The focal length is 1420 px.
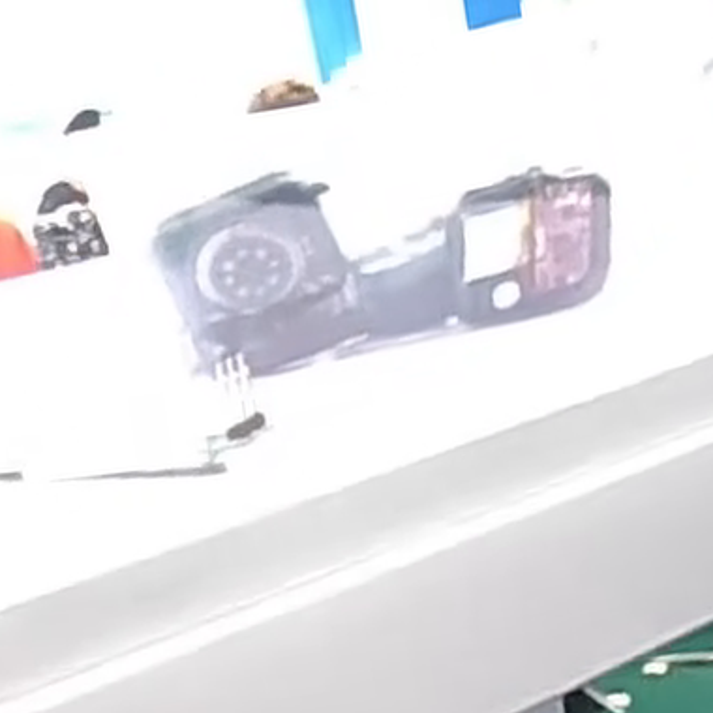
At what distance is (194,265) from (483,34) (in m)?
0.458

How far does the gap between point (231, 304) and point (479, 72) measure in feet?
1.457

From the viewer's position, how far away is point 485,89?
749 millimetres

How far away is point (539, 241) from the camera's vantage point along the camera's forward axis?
0.355 metres

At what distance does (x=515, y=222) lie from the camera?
35.2cm

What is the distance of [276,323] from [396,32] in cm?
43.6

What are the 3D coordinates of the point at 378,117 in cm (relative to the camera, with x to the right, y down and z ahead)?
(1.1, -12.7, 75.5)

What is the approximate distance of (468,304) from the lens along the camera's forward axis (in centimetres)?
35.5

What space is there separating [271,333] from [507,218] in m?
0.065

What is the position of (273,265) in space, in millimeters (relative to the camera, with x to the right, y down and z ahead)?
(-20, -22, 335)

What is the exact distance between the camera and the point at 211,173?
2.351 ft

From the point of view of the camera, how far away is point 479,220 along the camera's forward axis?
34.8 cm

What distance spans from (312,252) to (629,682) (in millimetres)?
795

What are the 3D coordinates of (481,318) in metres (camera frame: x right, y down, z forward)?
(0.031, -0.010, 0.358)

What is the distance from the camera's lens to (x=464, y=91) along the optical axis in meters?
0.752

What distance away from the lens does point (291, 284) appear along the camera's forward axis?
1.111 feet

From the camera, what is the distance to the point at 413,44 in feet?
2.486
